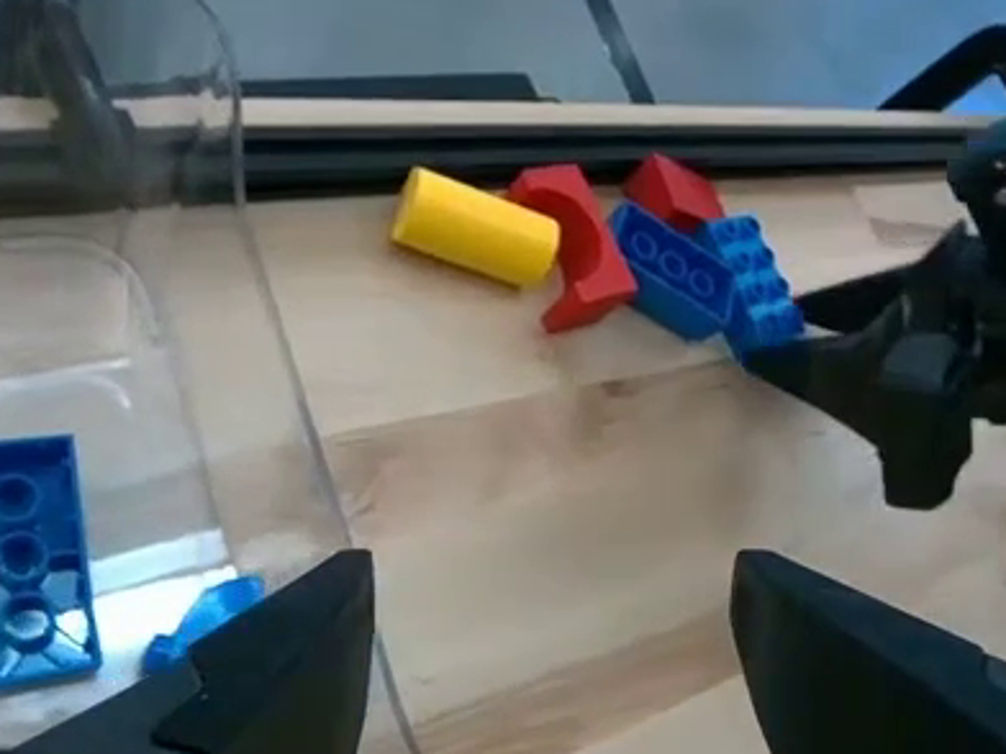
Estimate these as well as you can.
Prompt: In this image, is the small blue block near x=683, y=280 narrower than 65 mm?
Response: Yes.

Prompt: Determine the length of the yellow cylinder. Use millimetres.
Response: 63 mm.

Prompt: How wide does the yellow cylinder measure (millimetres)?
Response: 28 mm.

